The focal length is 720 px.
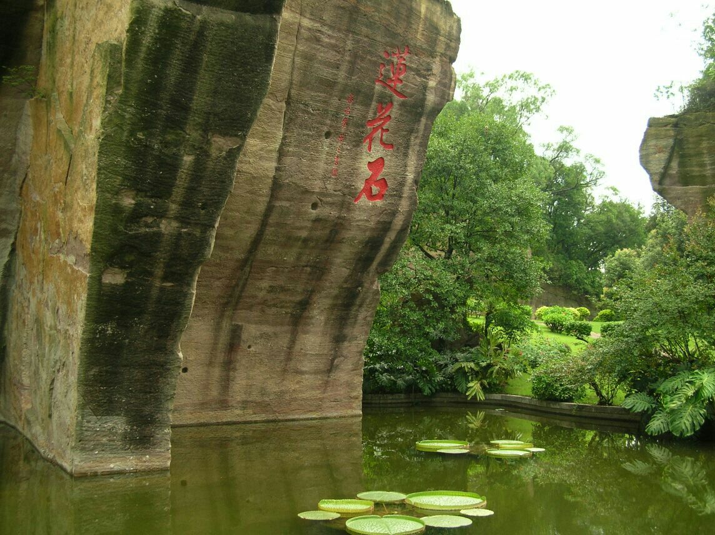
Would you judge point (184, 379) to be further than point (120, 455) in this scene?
Yes

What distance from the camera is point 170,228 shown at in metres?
5.60

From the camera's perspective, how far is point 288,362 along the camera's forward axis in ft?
29.7

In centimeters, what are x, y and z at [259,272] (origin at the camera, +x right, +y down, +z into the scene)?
(-115, 6, 848)

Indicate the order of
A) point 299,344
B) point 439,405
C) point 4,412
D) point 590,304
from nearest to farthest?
point 4,412, point 299,344, point 439,405, point 590,304

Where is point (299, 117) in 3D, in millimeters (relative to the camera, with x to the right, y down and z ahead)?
(-643, -1671, 7984)

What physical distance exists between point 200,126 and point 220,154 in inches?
11.2

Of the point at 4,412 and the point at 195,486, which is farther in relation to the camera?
the point at 4,412

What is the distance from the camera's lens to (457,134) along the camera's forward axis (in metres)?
12.4

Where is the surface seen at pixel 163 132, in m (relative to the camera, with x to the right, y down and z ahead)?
(-1.43, -0.99, 5.29)

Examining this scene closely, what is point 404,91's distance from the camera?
343 inches

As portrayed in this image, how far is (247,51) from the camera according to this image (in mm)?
5348

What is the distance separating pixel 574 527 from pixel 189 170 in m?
3.88

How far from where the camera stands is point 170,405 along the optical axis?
19.8 ft

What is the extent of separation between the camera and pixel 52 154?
21.4 ft

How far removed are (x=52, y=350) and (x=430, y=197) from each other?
748cm

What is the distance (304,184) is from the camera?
324 inches

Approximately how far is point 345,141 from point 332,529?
4873 millimetres

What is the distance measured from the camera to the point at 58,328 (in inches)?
240

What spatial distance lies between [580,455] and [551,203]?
978 inches

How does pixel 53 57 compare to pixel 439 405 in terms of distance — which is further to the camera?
pixel 439 405

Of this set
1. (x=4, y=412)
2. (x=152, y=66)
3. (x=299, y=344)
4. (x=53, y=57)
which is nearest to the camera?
(x=152, y=66)

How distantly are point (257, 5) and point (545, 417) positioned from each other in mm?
7568
